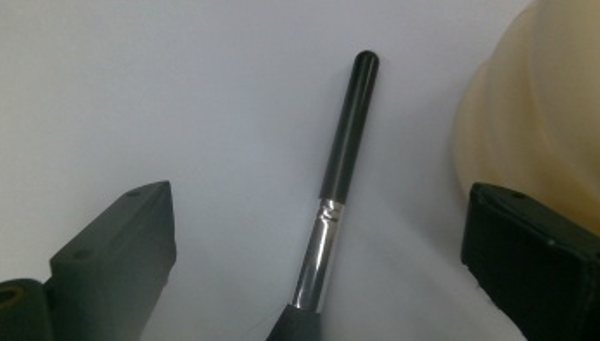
Query: I'm trying to figure out if the surface at [545, 338] or the surface at [213, 205] is closer to the camera. Which?
(A) the surface at [213, 205] (B) the surface at [545, 338]
Result: (B)
Query: How far away does the surface at [213, 78] sit from the point where this was shot?
(A) 13 inches (B) 8 inches
Result: (B)
Query: Which is closer: the surface at [26, 302], the makeup brush at [332, 212]?
(A) the makeup brush at [332, 212] (B) the surface at [26, 302]
Result: (B)
Query: the depth at the surface at [260, 314]?
(A) 6 inches (B) 4 inches
Result: (A)
Query: If you measured from the camera, would the surface at [28, 283] or the surface at [327, 142] be closer?
(A) the surface at [28, 283] (B) the surface at [327, 142]
Result: (A)
